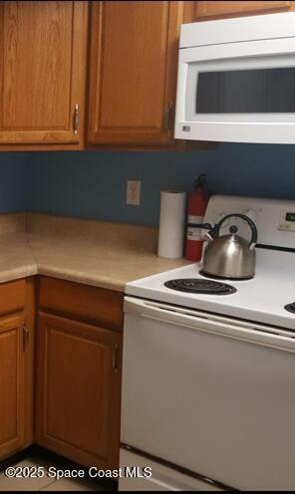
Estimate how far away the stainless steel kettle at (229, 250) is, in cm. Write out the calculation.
Edges: (232, 213), (232, 279)
Physical size ≈ 23.1 cm
Apparent size = 279 - 213 = 66 px
Focal length ≈ 560 px
Depth = focal length * physical size / apparent size = 560 * 23.1 / 66 = 196.0 cm
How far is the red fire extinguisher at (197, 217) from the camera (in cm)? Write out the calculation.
Edges: (201, 174), (190, 261)
Physical size ≈ 35.3 cm
Apparent size = sqrt((201 - 190)^2 + (261 - 174)^2) = 88 px
Depth = focal length * physical size / apparent size = 560 * 35.3 / 88 = 224.6 cm
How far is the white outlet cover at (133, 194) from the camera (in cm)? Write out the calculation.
Edges: (134, 179), (132, 205)
Physical size ≈ 11.7 cm
Apparent size = sqrt((134 - 132)^2 + (205 - 179)^2) = 26 px
Depth = focal length * physical size / apparent size = 560 * 11.7 / 26 = 252.0 cm
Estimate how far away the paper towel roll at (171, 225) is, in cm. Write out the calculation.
Edges: (173, 191), (170, 259)
Physical size ≈ 27.7 cm
Apparent size = sqrt((173 - 170)^2 + (259 - 191)^2) = 68 px
Depth = focal length * physical size / apparent size = 560 * 27.7 / 68 = 228.1 cm
